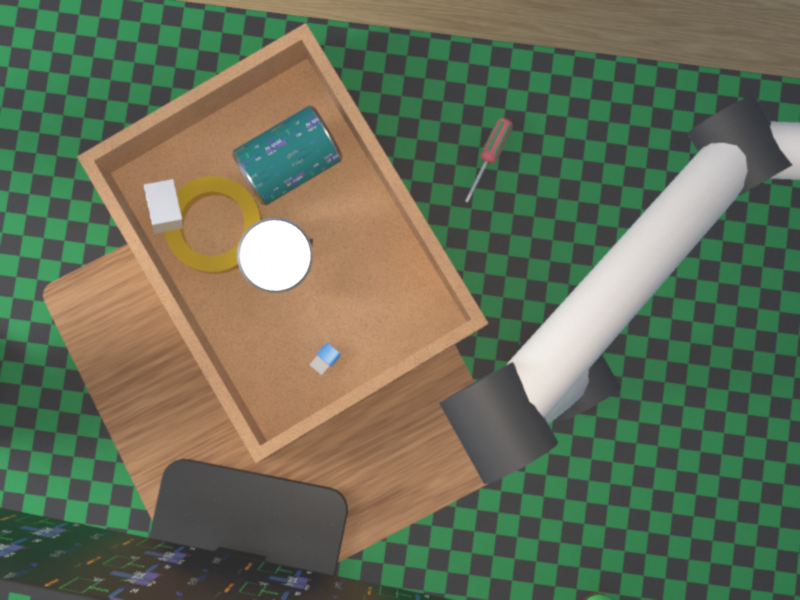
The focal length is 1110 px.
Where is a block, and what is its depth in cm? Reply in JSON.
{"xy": [163, 206], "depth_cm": 124.6}
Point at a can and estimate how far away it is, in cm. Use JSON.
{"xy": [287, 155], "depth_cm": 124.9}
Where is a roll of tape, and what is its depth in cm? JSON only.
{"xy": [191, 198], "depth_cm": 129.5}
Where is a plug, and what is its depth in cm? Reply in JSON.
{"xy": [325, 358], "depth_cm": 129.0}
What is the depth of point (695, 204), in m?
1.032
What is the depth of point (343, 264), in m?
1.312
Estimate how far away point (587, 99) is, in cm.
133.1
